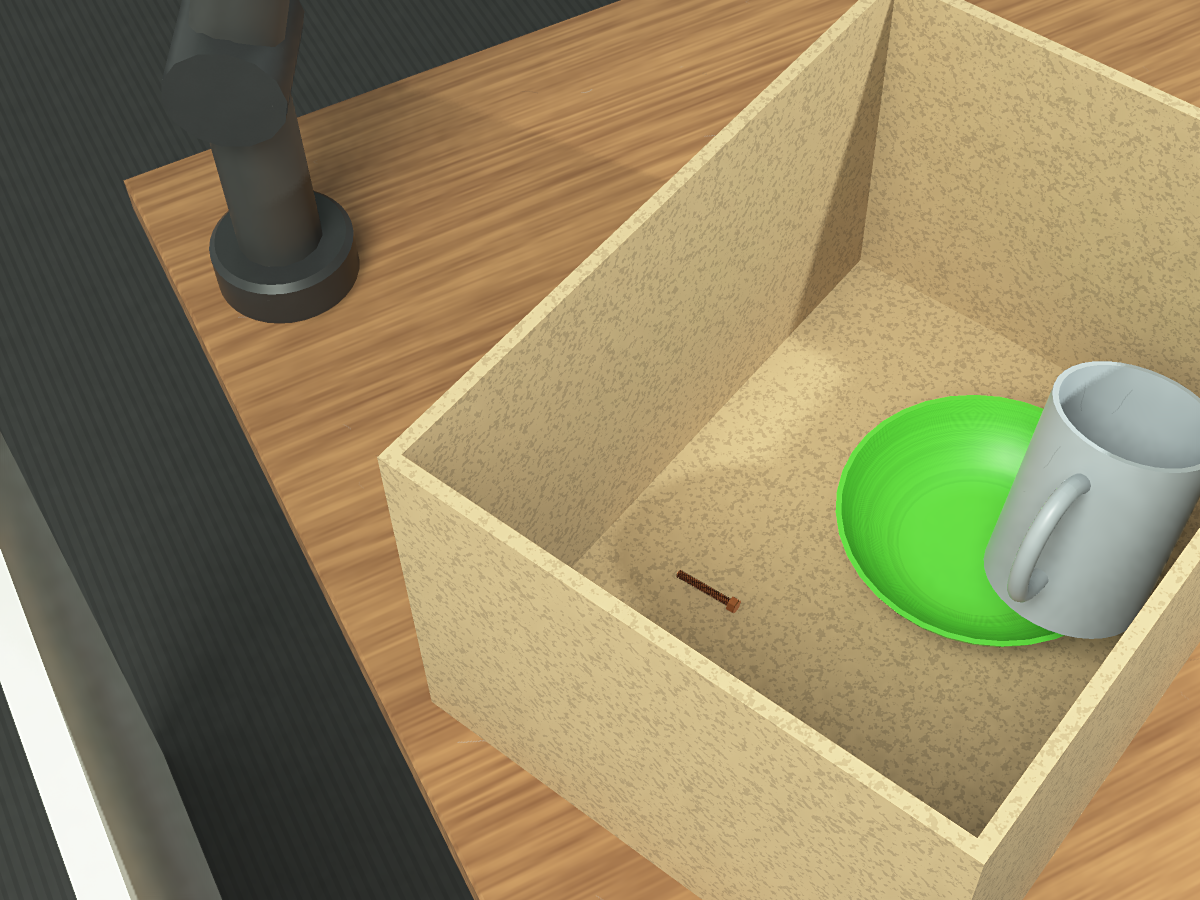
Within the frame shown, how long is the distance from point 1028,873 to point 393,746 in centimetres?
99.7

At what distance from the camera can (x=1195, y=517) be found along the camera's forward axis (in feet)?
3.251

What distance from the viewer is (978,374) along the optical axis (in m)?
1.055

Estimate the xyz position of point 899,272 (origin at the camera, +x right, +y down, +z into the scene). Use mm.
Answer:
(183, -109, 1094)

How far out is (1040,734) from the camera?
916mm

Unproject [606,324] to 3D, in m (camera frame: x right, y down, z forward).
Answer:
(0.003, -0.061, 0.862)

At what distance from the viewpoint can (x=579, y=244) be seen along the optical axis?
3.705 feet

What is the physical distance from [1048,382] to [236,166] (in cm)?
48.6

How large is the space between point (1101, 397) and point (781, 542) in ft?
0.642

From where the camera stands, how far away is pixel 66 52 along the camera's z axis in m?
2.334

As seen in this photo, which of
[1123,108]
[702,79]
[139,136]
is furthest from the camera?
[139,136]

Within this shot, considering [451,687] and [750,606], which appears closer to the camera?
[451,687]

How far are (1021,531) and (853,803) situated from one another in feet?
0.780

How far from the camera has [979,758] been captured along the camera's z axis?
90.9 centimetres

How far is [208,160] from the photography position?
118.3 centimetres

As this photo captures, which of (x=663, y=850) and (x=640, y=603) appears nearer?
(x=663, y=850)

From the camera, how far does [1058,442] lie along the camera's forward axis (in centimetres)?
83.8
